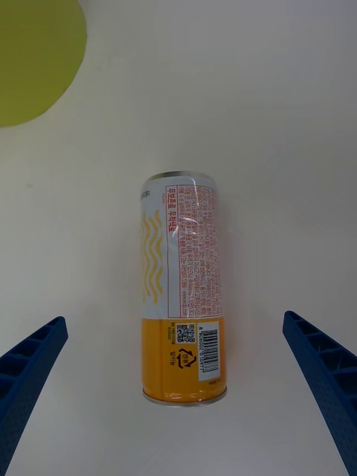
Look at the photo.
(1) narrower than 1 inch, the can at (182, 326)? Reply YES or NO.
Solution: NO
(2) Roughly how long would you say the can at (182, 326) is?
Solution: 5.2 inches
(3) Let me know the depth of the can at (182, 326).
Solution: 6.4 inches
